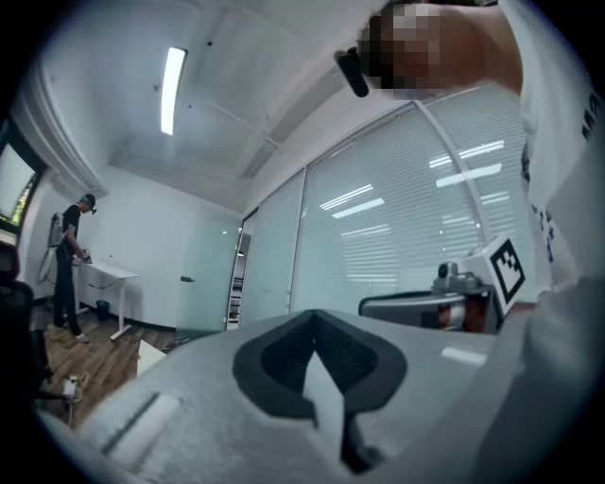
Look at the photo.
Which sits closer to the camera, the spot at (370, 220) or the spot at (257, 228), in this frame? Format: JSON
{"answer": "spot at (370, 220)"}
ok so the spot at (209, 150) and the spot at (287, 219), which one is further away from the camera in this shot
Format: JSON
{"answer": "spot at (209, 150)"}
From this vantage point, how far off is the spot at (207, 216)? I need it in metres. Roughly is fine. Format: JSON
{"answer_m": 2.2}
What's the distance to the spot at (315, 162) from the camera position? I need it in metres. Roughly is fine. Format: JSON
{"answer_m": 1.2}
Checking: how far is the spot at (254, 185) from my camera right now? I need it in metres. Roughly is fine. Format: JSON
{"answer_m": 2.7}
